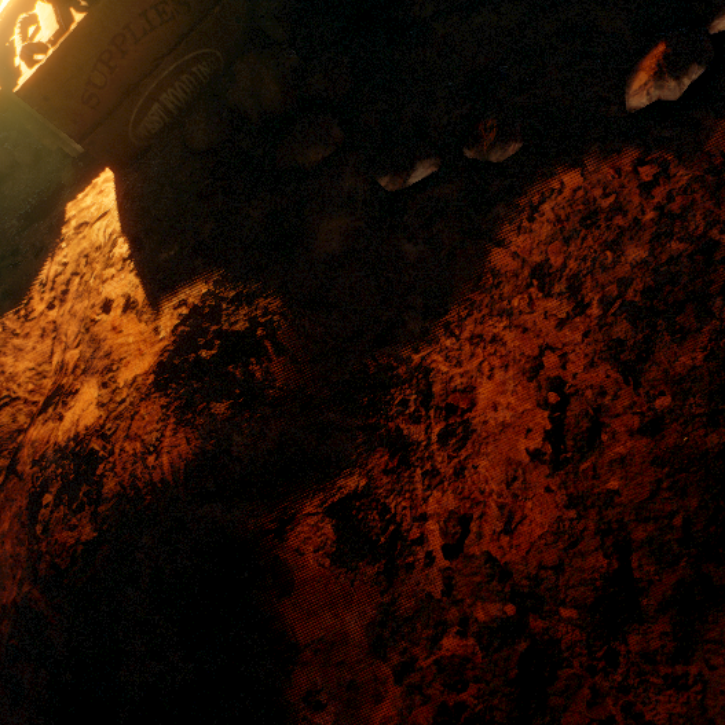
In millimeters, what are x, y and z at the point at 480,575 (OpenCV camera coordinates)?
(303, 548, 1086)

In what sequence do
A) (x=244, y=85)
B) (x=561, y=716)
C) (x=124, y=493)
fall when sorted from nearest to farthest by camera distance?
(x=561, y=716) < (x=124, y=493) < (x=244, y=85)

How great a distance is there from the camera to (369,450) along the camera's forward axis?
4.42 feet

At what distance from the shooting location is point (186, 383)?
1.53 m

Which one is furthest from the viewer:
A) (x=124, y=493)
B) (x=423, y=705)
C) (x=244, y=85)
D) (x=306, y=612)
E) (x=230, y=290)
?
(x=244, y=85)

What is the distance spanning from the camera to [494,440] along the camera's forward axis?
1.20 m

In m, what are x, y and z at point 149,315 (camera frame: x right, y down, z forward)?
(-0.83, -0.17, 1.74)

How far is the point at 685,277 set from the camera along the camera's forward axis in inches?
44.2

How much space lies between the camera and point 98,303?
6.43ft

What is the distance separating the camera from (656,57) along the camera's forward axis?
1251mm

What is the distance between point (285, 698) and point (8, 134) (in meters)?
4.27

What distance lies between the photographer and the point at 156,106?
2.33 m

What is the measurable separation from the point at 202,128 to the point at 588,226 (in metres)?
1.67

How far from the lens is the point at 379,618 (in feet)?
3.81

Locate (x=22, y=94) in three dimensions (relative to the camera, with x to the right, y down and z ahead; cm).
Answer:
(-150, -118, 207)

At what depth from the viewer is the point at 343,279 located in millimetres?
1604

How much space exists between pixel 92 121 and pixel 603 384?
2.55m

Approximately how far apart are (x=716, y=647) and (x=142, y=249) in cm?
221

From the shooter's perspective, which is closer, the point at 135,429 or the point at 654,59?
the point at 654,59

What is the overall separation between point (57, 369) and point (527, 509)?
2158 mm

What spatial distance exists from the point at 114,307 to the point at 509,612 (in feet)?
5.96

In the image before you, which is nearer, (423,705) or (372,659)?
(423,705)

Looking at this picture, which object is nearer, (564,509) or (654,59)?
(564,509)
